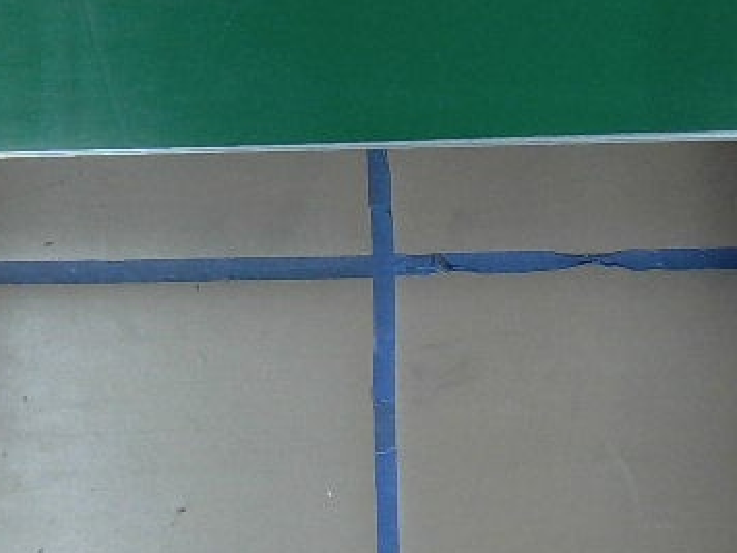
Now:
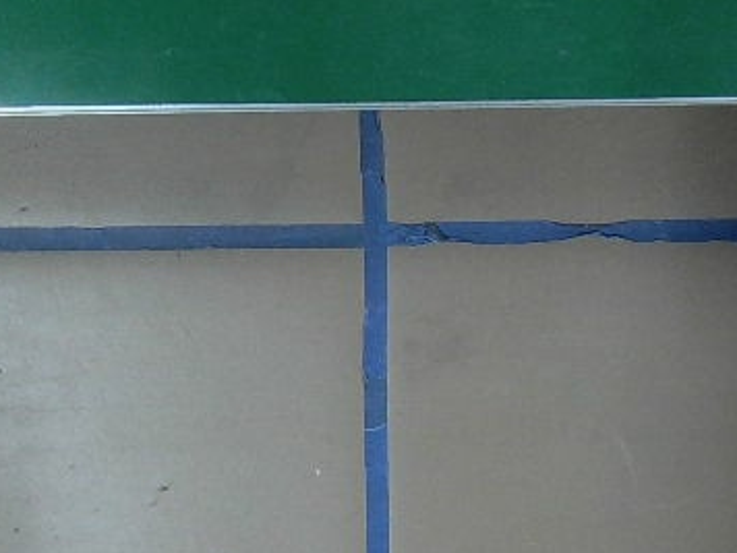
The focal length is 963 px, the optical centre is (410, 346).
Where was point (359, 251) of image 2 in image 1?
[368, 281]
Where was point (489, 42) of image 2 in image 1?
[489, 84]
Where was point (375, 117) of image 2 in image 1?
[383, 155]
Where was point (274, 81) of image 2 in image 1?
[287, 123]
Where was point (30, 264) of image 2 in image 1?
[54, 295]
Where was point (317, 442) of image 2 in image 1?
[329, 464]
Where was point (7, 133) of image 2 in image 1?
[33, 172]
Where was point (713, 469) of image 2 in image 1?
[712, 488]
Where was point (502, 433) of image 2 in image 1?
[507, 455]
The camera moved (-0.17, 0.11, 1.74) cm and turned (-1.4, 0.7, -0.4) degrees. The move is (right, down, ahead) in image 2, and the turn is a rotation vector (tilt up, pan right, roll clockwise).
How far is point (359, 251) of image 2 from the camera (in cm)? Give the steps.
Match in image 1: (368, 281)
Lens distortion: small
Corrected for the turn = (368, 281) rotated by (1.4, -0.7, 0.4) degrees = (357, 257)
Disparity in y = 257 - 251 = 6 px, too small to triangulate
Depth by eye: about 41.4 cm
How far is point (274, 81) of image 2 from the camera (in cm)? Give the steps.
Match in image 1: (287, 123)
Lens distortion: small
Corrected for the turn = (287, 123) rotated by (1.4, -0.7, 0.4) degrees = (276, 97)
Disparity in y = 97 - 81 = 16 px
Pixels from centre = 97 - 346 = -249 px
Depth = (focal length * move down - pixels from centre * move ahead) / disparity = (963 * 0.11 - (-249) * 1.74) / 16 = (105.93 - (-433.26)) / 16 = 539.19 / 16 = 33.7 cm
